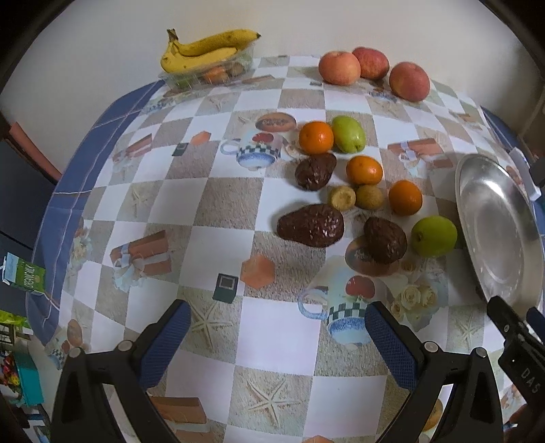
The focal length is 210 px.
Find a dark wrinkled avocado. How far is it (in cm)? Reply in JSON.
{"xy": [315, 225], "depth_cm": 16.2}
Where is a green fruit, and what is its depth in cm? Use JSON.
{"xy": [434, 234], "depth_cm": 14.3}
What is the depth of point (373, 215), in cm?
18.9
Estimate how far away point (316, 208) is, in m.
0.17
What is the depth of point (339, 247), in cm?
18.1
